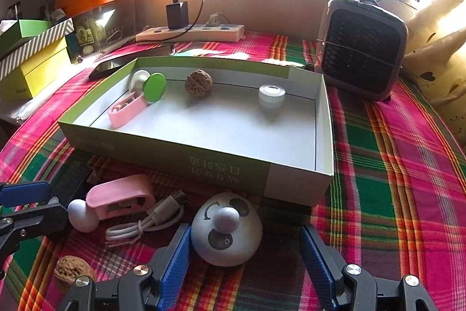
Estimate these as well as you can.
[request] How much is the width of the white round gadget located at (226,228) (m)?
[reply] 0.039
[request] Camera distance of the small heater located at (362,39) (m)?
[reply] 0.193
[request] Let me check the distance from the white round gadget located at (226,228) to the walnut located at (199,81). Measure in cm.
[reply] 16.3
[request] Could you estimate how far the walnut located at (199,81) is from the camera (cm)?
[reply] 20.5
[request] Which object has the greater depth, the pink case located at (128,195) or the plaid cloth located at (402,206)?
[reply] plaid cloth
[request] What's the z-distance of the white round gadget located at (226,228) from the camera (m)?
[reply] 0.107
